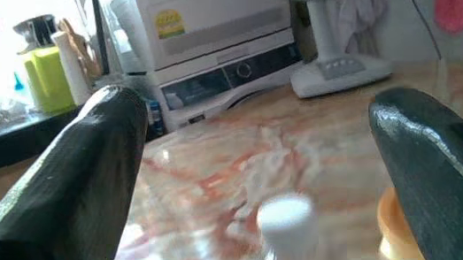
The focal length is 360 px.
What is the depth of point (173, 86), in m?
1.139
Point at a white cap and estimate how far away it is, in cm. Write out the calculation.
Pixel: (288, 223)
Edges: (280, 195), (296, 256)
Apparent span = sqrt((296 - 280)^2 + (256 - 195)^2) = 63 px
Physical span: about 3.1 cm
Distance = focal length * physical span / apparent span = 360 * 3.1 / 63 = 17.7 cm
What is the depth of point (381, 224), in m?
0.265
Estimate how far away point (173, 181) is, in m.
0.603
